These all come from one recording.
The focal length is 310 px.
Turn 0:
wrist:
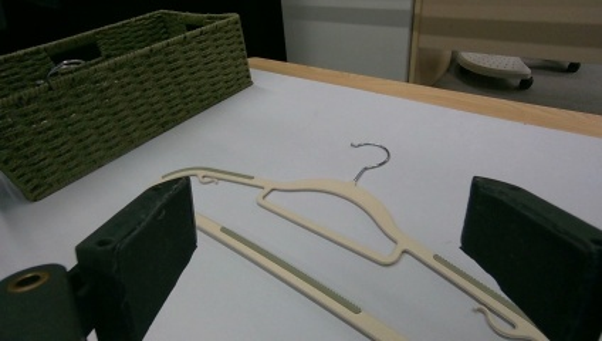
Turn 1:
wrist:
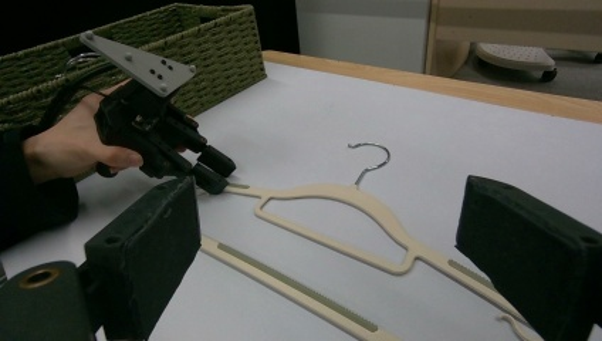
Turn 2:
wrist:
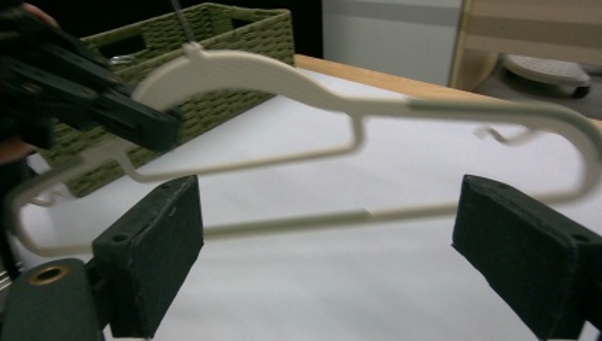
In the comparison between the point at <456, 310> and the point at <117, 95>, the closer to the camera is the point at <117, 95>.
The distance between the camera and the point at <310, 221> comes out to 29.6 cm.
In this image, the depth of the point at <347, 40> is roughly 168.3 cm.
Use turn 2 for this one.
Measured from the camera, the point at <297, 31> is 147.0 cm away.
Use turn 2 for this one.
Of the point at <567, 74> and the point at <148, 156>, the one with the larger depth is the point at <567, 74>.
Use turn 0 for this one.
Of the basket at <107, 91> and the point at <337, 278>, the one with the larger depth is the basket at <107, 91>.
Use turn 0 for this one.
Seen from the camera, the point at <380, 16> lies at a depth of 143.7 cm.
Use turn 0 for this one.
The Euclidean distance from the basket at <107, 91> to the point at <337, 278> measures 36.7 cm.
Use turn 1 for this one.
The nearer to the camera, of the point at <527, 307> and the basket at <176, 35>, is the point at <527, 307>.
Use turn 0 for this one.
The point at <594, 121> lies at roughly 38.9 cm from the camera.
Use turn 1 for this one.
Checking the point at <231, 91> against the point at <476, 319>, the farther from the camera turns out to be the point at <231, 91>.
